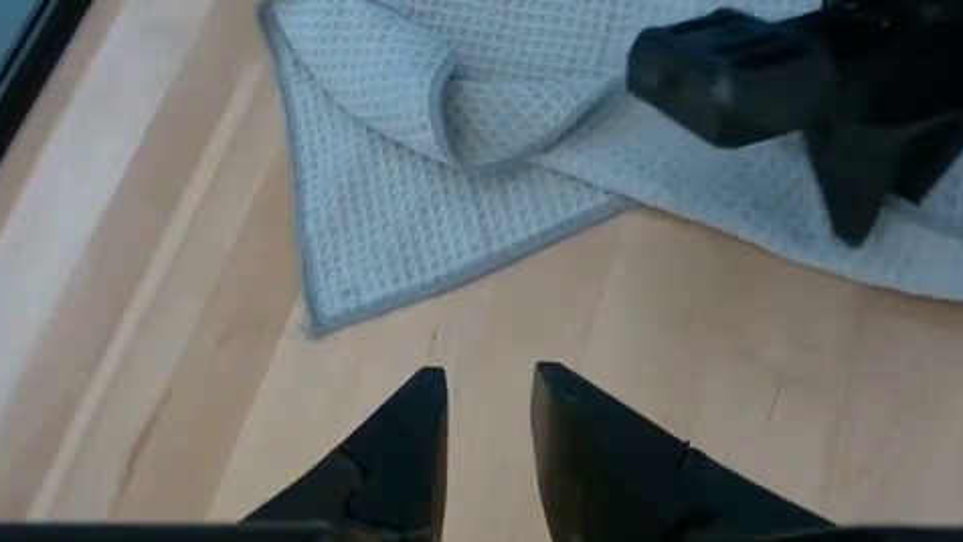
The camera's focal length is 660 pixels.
Input: For pointing straight at the grey towel at (476,142), is the needed shift up or down in the camera frame?
Output: Up.
